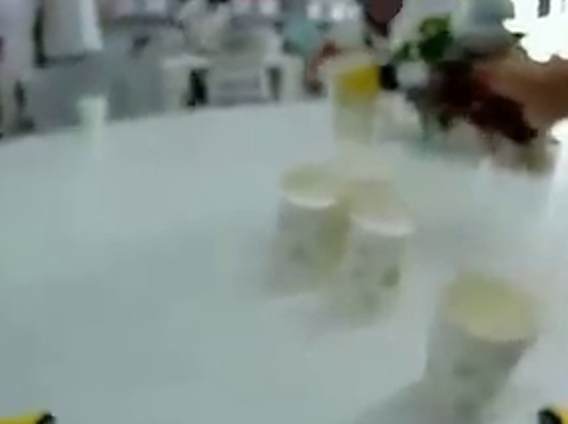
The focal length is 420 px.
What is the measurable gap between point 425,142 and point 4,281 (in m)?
0.92

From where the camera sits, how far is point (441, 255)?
1.561 ft

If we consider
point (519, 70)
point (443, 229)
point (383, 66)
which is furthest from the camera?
point (443, 229)

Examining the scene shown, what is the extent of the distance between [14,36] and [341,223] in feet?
10.21

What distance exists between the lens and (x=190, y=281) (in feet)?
1.34

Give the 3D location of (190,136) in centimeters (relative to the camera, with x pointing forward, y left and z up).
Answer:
(93.8, 21.1, 17.3)

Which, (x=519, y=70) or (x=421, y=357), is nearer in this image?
(x=421, y=357)

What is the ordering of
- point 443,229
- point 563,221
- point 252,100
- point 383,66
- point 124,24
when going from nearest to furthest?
point 383,66 < point 443,229 < point 563,221 < point 252,100 < point 124,24

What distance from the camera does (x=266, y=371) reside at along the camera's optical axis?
304 mm

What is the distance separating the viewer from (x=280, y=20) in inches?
203.33

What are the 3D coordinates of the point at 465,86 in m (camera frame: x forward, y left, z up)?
(0.385, -0.180, 0.127)

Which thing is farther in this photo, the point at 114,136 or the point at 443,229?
the point at 114,136

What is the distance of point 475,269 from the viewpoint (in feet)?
1.48

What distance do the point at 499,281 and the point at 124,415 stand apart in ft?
0.90

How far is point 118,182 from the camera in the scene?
2.171 ft

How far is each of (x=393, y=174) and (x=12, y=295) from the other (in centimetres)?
62.6

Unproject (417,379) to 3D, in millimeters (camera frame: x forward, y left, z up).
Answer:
(297, -103, -127)

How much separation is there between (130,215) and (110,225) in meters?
0.03

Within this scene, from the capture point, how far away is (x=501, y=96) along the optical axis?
377 mm

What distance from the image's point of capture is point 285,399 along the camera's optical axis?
0.912 ft

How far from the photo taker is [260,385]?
290 millimetres

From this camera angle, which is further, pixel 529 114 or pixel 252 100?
pixel 252 100

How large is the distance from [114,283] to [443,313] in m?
0.31
